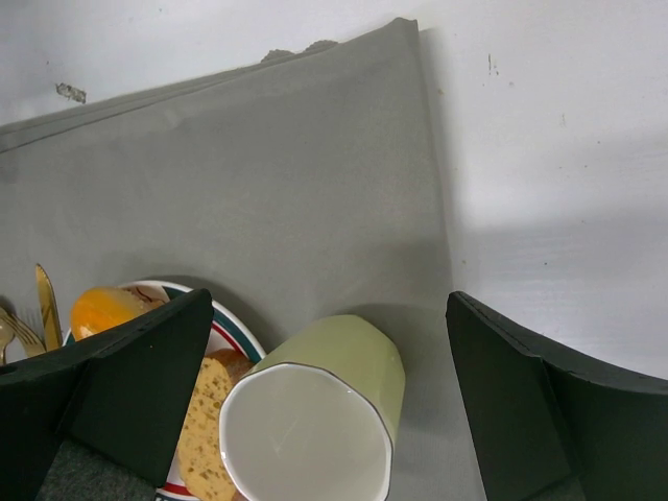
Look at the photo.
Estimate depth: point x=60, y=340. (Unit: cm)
It's about 35.2 cm away.
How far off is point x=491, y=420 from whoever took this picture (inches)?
That's 4.0 in.
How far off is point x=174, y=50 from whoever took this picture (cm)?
About 30.1 cm.
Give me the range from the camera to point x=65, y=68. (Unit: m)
Roughly 0.326 m.
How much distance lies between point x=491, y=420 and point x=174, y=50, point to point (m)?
Around 0.319 m, point to point.
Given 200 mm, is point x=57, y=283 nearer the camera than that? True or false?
false
